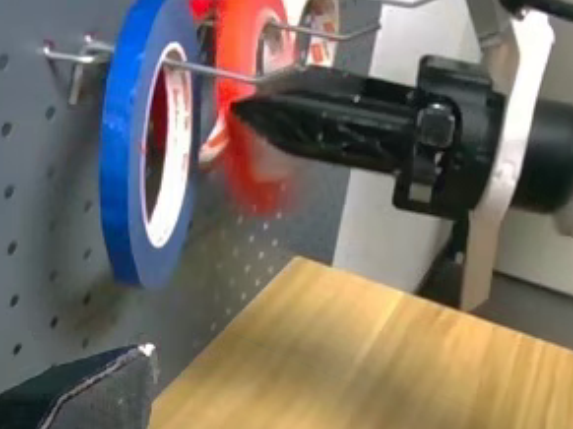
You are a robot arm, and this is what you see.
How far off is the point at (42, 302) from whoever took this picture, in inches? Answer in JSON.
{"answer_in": 13.9}
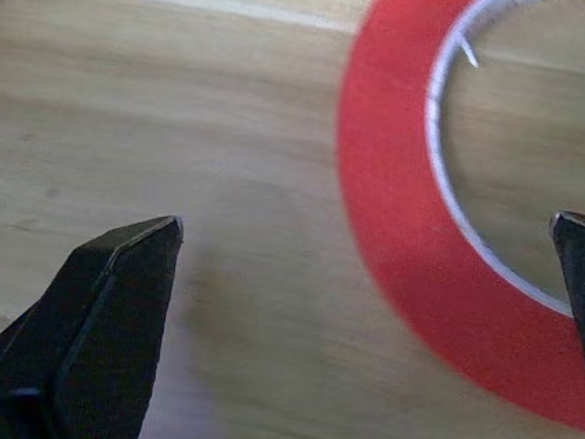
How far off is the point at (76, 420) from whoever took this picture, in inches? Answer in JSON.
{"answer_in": 2.5}
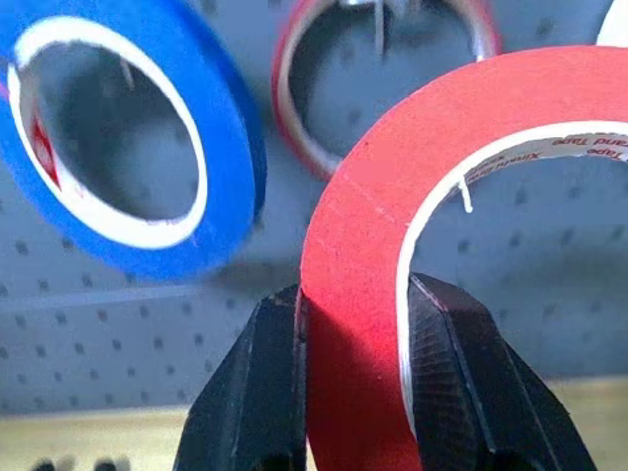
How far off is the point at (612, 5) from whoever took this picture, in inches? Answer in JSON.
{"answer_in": 7.6}
